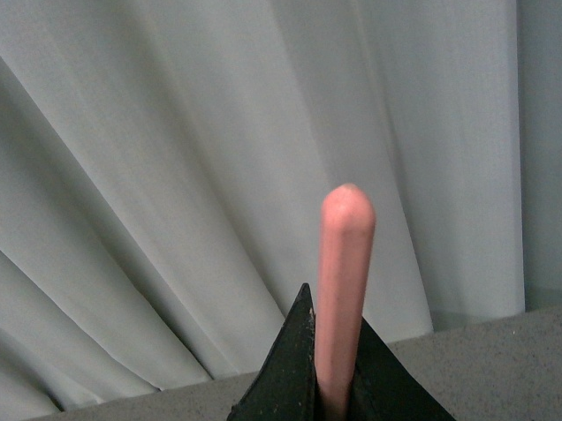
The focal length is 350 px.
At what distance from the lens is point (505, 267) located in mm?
377

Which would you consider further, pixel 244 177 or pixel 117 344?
pixel 117 344

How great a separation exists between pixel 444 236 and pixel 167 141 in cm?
30.6

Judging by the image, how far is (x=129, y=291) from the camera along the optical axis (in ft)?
1.343

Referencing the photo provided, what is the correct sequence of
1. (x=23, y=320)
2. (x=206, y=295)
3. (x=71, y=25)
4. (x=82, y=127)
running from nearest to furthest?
(x=71, y=25), (x=82, y=127), (x=206, y=295), (x=23, y=320)

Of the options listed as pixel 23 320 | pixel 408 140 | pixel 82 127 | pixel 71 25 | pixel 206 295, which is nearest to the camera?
pixel 71 25

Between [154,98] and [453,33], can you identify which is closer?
[453,33]

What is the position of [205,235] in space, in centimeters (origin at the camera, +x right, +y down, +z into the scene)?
(-7.4, 2.4, 34.5)

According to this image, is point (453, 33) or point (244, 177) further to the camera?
point (244, 177)

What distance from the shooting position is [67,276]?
0.363 meters

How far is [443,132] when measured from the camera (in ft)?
1.037

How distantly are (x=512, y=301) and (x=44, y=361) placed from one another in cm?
61.0

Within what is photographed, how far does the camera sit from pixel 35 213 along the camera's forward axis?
333 millimetres

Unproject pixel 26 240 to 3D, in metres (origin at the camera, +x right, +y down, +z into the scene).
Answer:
(-0.245, 0.029, 0.337)

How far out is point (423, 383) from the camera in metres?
0.389

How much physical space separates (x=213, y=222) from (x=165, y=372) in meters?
0.259

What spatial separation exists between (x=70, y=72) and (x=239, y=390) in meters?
0.413

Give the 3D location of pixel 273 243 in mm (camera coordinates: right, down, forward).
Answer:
(-8, 36, 389)

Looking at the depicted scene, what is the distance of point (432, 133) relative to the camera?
0.324 meters

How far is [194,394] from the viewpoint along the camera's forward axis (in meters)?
0.487

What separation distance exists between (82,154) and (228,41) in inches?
5.82

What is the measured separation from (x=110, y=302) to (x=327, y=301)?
1.296 ft

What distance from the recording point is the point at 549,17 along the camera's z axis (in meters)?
0.296
